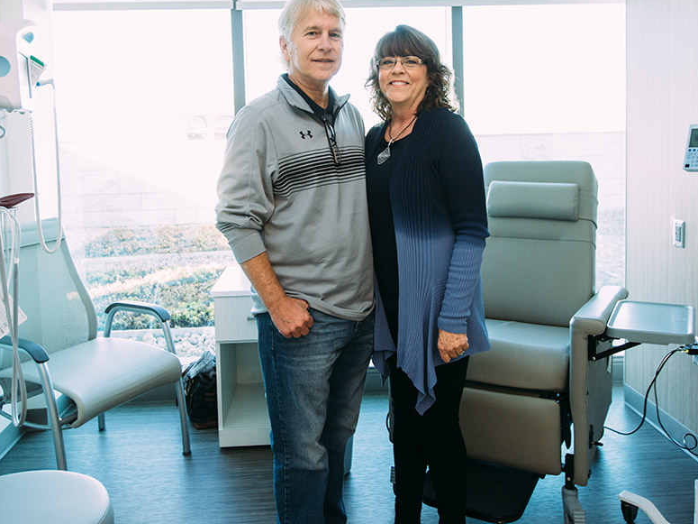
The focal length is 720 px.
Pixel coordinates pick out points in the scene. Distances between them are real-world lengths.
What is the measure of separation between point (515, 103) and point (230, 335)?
69.2 inches

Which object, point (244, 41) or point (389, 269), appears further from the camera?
point (244, 41)

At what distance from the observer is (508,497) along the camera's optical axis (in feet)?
7.26

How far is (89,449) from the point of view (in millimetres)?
3014

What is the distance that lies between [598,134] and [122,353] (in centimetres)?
242

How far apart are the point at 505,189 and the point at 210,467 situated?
5.10 ft

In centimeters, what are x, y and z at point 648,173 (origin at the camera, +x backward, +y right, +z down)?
(-295, 125, -37)

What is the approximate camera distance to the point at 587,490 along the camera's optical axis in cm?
248

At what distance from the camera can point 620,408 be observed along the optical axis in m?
3.24

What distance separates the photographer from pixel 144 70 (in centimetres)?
339

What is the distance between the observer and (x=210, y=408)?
3197mm

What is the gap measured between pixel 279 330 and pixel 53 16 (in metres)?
2.36

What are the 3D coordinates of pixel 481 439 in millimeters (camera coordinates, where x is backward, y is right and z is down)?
(-2300, 427, 571)

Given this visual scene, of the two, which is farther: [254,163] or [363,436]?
[363,436]

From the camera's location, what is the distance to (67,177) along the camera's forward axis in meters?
3.44

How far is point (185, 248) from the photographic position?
11.7ft

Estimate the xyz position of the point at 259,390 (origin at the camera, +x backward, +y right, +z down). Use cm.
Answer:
(-334, -41, 59)

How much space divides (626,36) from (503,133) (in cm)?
70

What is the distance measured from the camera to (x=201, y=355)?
3520mm

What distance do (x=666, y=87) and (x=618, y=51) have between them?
2.35ft

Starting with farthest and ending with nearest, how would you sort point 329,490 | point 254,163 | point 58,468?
point 58,468 > point 329,490 > point 254,163

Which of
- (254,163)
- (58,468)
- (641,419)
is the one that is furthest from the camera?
(641,419)
